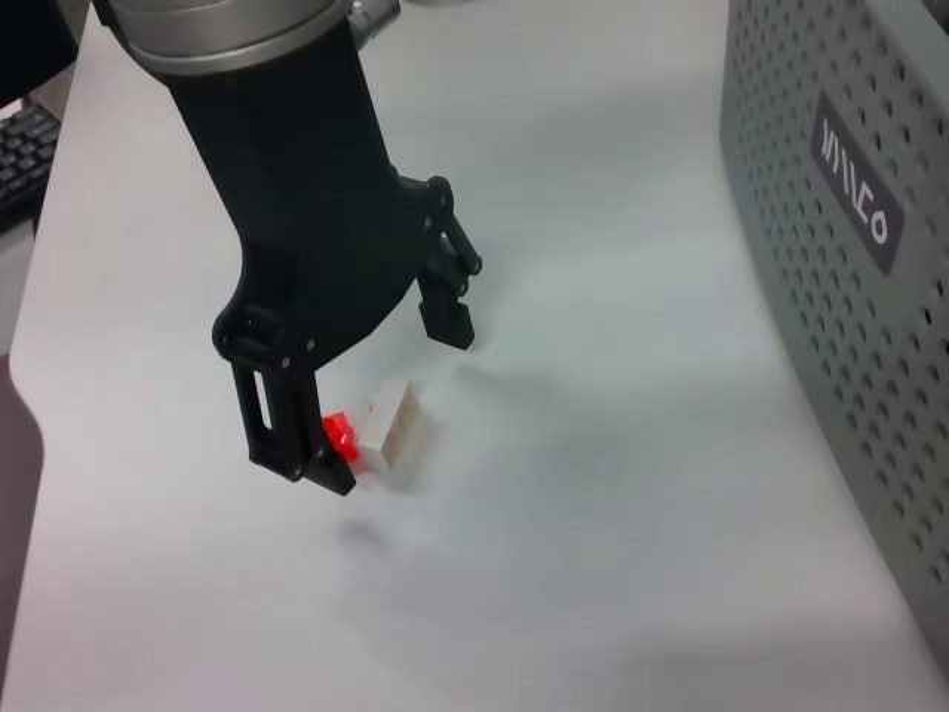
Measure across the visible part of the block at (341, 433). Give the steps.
Real span ≈ 1.9 cm
Opposite edges: (331, 413), (354, 460)
Span in the image = √((354 - 331)² + (460 - 413)²) = 52 px
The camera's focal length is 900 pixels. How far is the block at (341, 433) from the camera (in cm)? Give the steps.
Depth = focal length × real span / span in the image = 900 × 1.9 / 52 = 32.9 cm
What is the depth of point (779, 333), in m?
0.336
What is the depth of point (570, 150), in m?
0.420
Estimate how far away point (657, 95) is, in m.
0.435
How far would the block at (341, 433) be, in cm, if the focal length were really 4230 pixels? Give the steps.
Depth = focal length × real span / span in the image = 4230 × 1.9 / 52 = 154.6 cm
